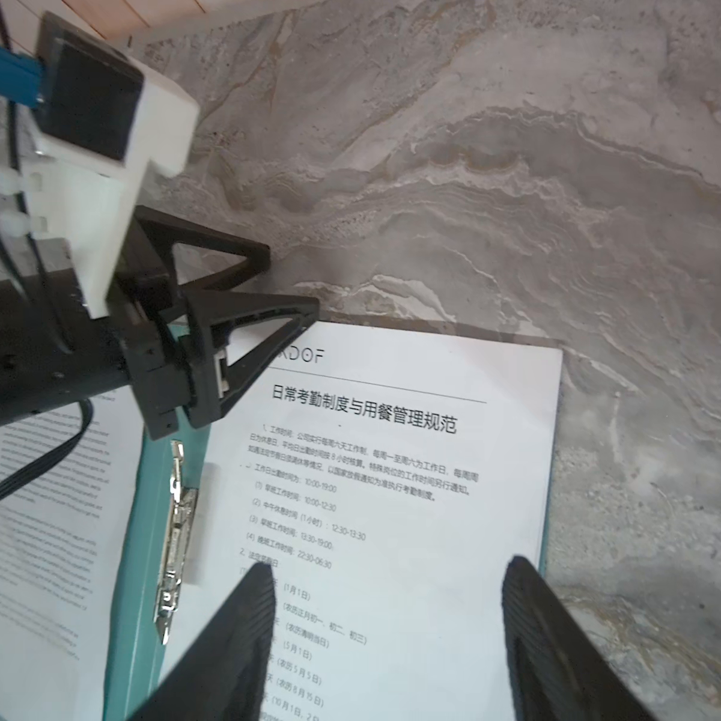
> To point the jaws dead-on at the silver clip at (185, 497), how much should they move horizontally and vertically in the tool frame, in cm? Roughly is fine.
left 13 cm / down 12 cm
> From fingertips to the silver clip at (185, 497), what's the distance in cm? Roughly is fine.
about 23 cm
